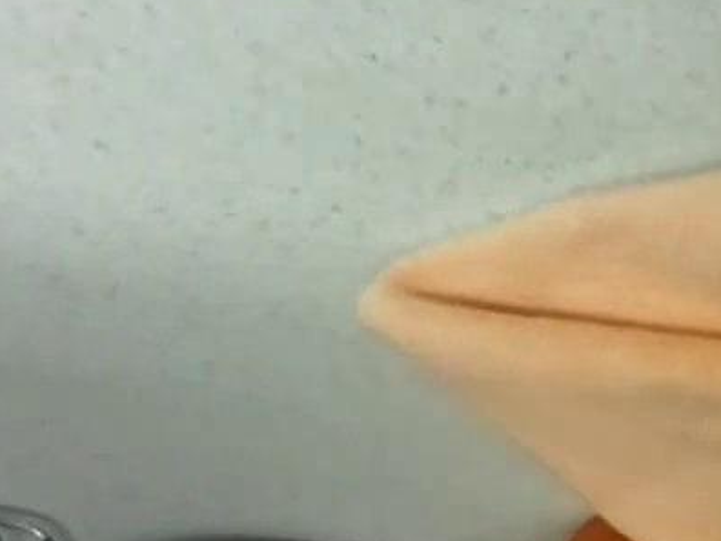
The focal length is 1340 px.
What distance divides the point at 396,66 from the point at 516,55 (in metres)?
0.033

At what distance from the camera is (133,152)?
402 millimetres

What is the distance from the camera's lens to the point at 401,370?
41.5 centimetres

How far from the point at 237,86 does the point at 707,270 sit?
134 mm

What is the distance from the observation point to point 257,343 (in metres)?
0.432

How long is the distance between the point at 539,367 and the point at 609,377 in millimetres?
19

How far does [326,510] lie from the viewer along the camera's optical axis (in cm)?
47.2

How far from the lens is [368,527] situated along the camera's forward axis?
1.542ft

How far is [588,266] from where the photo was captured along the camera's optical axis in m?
0.351

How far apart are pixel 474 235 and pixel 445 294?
0.78 inches

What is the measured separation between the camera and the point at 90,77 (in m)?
0.391

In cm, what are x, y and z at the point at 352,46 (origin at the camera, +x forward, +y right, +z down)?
(35.2, -0.1, -5.6)

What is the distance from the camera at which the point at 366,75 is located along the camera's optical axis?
35.5 cm

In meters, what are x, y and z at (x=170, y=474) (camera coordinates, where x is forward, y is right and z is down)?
(0.491, -0.065, 0.072)

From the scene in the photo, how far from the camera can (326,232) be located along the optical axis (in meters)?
0.393

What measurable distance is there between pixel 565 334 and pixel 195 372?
0.144 m

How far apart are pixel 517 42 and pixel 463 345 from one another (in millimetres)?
85

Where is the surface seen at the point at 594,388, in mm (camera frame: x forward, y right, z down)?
(355, 62, 32)
